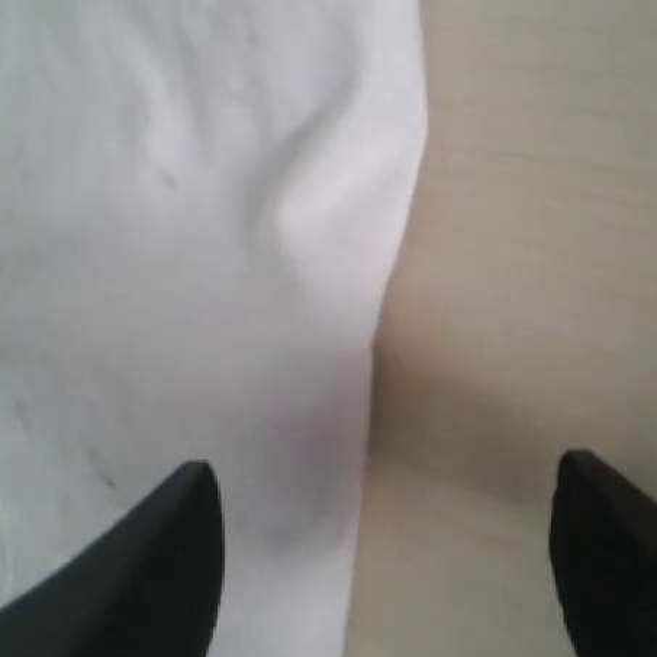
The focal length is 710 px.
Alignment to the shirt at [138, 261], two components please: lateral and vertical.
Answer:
65 millimeters to the left and 21 millimeters up in the gripper's frame.
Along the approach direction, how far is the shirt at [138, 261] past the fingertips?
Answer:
I'd say 82 millimeters.
